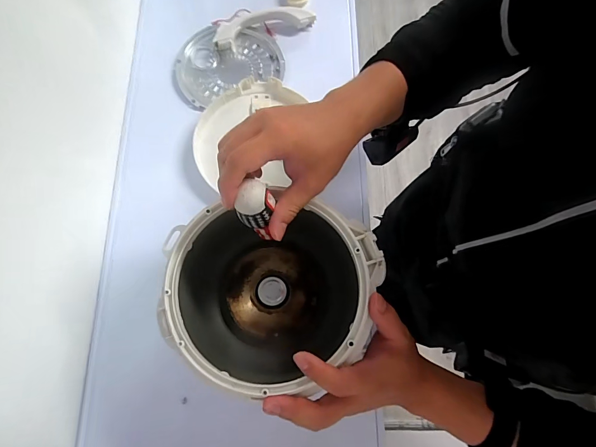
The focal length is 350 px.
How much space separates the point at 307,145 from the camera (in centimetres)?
28.2

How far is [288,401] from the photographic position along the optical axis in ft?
0.962

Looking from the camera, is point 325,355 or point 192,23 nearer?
point 325,355

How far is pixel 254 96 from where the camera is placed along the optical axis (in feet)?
1.952

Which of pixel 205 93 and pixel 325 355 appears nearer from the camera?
pixel 325 355

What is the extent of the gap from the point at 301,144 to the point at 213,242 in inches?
8.55

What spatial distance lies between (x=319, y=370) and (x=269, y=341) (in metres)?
0.143

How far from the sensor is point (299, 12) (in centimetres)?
62.7

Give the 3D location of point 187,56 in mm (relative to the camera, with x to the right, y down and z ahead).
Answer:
(-202, -306, 627)

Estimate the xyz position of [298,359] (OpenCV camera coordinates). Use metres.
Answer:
(0.000, 0.116, 0.297)

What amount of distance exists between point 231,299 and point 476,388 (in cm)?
28.6

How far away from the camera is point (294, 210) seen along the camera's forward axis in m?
0.313

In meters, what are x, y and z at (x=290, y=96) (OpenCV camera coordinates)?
(-0.013, -0.215, 0.583)

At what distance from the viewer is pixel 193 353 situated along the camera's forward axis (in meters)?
0.307

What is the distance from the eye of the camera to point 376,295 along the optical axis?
32.2cm

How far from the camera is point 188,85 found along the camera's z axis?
0.606 m

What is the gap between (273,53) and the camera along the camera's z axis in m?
0.640

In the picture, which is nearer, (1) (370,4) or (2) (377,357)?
(2) (377,357)

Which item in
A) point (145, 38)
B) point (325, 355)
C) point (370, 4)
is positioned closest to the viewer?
point (325, 355)

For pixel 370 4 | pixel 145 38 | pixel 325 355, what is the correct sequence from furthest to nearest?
pixel 370 4 > pixel 145 38 > pixel 325 355

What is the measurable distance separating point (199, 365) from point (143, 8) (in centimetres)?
75.3

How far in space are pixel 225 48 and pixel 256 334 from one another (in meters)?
0.515

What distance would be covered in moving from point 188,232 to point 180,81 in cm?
38.9
